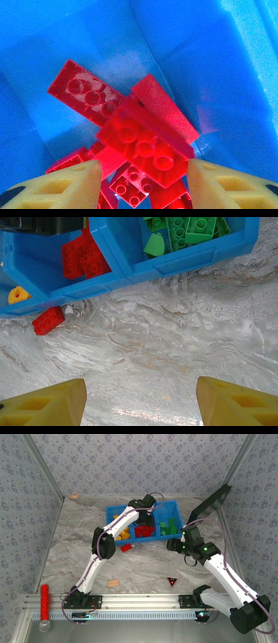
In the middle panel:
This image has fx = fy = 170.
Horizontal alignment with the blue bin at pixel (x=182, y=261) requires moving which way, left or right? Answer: Right.
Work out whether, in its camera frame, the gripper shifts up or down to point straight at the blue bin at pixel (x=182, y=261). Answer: Up.
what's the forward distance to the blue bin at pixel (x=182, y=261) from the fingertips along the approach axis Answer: 14.3 cm.
